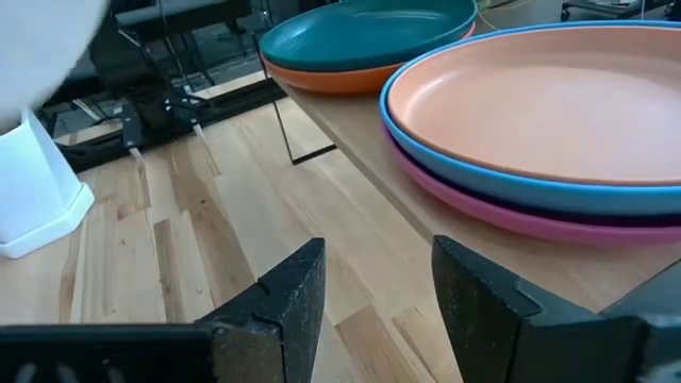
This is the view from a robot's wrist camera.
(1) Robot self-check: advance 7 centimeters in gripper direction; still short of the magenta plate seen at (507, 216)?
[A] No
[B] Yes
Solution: A
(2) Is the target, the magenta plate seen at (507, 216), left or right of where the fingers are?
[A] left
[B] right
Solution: B
